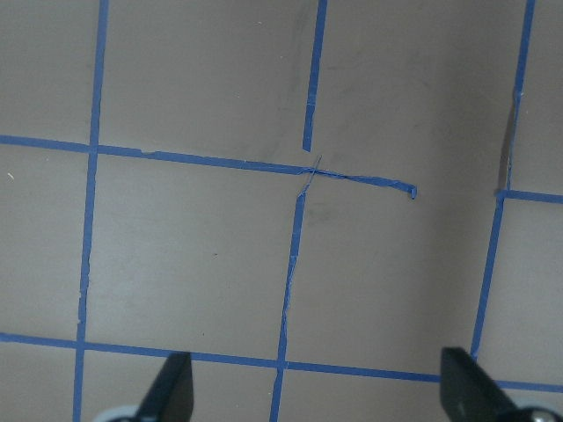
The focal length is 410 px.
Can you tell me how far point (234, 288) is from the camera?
0.491m

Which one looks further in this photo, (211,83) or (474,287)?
(474,287)

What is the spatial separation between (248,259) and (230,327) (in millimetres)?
87

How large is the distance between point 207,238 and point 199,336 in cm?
12.1

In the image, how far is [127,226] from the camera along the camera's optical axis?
480mm

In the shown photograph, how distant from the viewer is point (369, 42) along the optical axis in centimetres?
46.2

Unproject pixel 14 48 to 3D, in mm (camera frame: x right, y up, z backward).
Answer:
(-301, 184, -455)

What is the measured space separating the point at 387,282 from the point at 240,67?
306 mm

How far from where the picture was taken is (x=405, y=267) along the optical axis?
1.614ft

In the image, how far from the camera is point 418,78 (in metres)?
0.468

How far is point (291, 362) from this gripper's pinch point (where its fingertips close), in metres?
0.365

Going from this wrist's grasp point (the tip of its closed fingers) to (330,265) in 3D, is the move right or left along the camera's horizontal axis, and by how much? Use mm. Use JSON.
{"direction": "right", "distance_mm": 45}

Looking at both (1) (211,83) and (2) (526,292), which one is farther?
(2) (526,292)

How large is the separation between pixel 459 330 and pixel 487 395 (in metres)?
0.432

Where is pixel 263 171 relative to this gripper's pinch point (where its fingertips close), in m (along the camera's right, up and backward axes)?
(-0.034, 0.105, -0.316)

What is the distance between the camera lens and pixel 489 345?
50.5 cm

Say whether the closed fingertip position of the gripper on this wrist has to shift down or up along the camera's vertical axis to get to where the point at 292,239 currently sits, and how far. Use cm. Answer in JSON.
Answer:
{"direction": "up", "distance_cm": 2.6}

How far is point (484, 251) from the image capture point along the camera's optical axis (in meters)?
0.492

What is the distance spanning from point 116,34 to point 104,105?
0.079 meters

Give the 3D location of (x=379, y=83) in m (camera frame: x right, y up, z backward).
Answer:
(0.111, 0.148, -0.467)

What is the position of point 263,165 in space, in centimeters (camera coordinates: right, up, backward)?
(-2.2, 5.4, -47.5)

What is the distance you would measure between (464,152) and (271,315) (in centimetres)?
30.0

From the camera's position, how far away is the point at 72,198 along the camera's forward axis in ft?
1.558

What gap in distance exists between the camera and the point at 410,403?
0.511m
